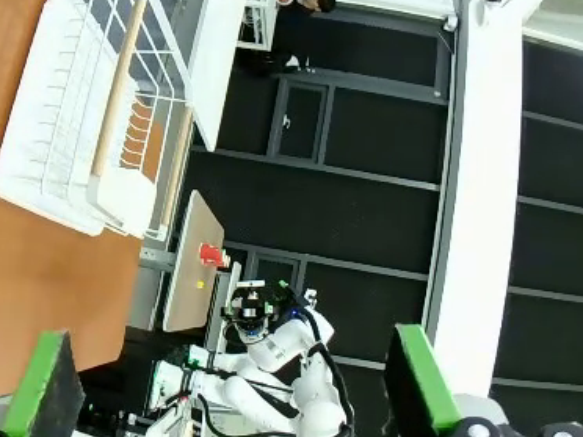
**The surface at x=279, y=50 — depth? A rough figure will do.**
Approx. 557 centimetres.

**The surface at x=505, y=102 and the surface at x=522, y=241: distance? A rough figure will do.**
Approx. 141 centimetres.

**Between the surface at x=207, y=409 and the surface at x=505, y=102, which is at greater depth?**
The surface at x=505, y=102.

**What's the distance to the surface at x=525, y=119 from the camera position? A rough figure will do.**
Approx. 560 centimetres.

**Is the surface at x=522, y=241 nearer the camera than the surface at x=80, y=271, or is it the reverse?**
The surface at x=80, y=271.

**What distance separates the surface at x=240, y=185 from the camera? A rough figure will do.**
Approx. 543 centimetres.

